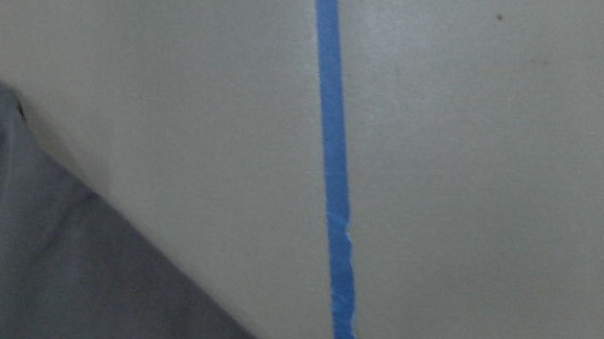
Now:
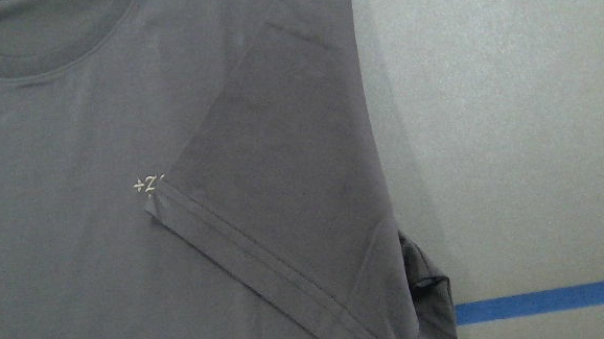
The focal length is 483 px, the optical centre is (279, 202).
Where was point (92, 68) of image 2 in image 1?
out of view
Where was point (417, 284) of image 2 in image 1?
out of view
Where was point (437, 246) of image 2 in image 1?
out of view
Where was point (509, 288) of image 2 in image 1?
out of view
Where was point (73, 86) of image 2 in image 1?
out of view
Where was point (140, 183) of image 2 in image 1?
out of view
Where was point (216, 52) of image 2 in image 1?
out of view
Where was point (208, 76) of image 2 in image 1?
out of view
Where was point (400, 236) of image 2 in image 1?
out of view
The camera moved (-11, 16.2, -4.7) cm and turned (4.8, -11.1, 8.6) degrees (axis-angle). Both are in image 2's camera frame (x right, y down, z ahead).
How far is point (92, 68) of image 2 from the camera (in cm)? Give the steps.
Same point in image 1: out of view, so can't triangulate
Estimated depth: about 33.8 cm
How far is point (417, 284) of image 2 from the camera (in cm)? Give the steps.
Same point in image 1: out of view, so can't triangulate
Estimated depth: about 24.0 cm
